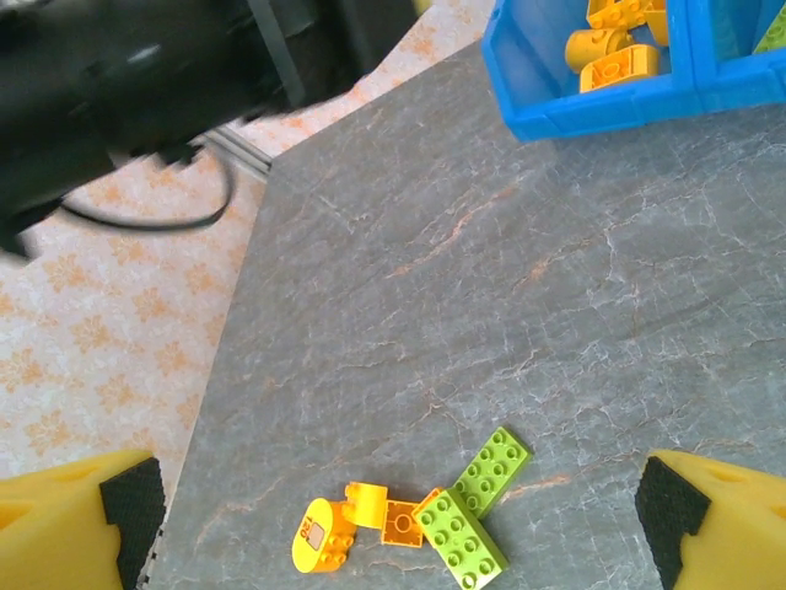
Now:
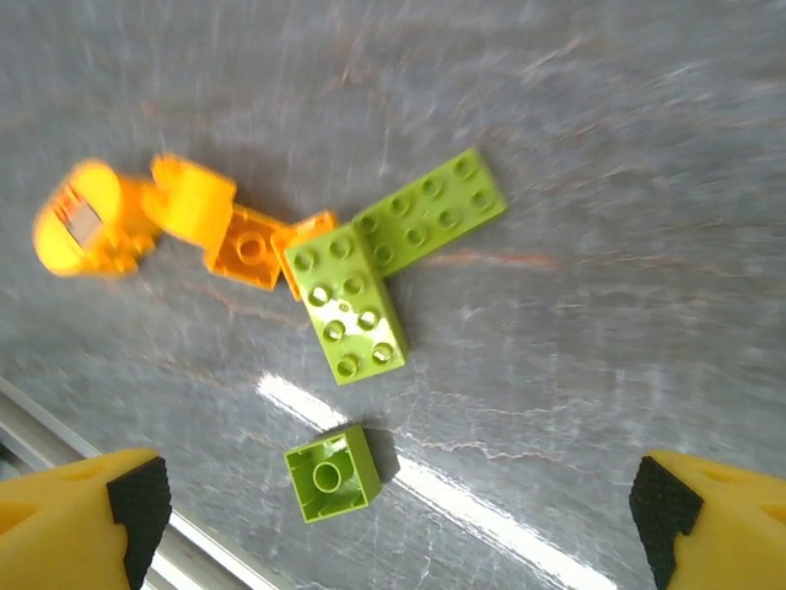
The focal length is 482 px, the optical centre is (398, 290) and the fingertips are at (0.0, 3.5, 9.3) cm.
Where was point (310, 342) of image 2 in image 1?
[451, 577]
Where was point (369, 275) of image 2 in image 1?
[463, 517]
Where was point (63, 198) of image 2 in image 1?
[304, 525]
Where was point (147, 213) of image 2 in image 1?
[346, 518]
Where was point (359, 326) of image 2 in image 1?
[467, 551]
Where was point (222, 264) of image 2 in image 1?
[389, 536]
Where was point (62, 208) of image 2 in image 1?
[304, 531]
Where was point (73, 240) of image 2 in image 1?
[312, 549]
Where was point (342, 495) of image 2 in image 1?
out of view
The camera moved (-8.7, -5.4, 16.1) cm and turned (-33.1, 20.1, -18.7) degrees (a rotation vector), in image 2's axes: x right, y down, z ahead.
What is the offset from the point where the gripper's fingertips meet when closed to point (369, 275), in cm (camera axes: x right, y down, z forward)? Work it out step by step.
In image 1: (463, 517)
Lens distortion: small
With the camera's turn undone = (463, 517) rotated by (33.1, -20.1, 18.7) degrees = (264, 208)
Shift in x = 264 − 369 = -105 px
Pixels from centre = 264 − 398 = -134 px
Depth = (focal length × move right − pixels from centre × move ahead) / shift = (482 × (-8.7) − (-134) × 16.1) / (-105) = (-4193.4 − (-2157.4)) / (-105) = -2036 / (-105) = 19.4 cm
Right of the camera = (x − centre x) × depth / focal length = (369 − 398) × 19.4 / 482 = -1.2 cm
Down from the camera = (y − centre y) × depth / focal length = (275 − 290) × 19.4 / 482 = -0.6 cm
From the fingertips = (right, down, depth) − fingertips = (-1.2, -0.6, 19.4) − (0.0, 3.5, 9.3) = (-1.2, -4.1, 10.1) cm
Between the fingers? no
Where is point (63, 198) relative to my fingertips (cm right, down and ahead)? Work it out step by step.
In image 1: (304, 525)
Lens distortion: small, but the parallax is too slight for a reliable depth
Depth ≈ 24.6 cm
Right of the camera ≈ -17.3 cm
Down from the camera ≈ -4.8 cm
From the fingertips = (right, down, depth) − fingertips = (-17.3, -4.8, 24.6) − (0.0, 3.5, 9.3) = (-17.3, -8.3, 15.3) cm
Between the fingers? no
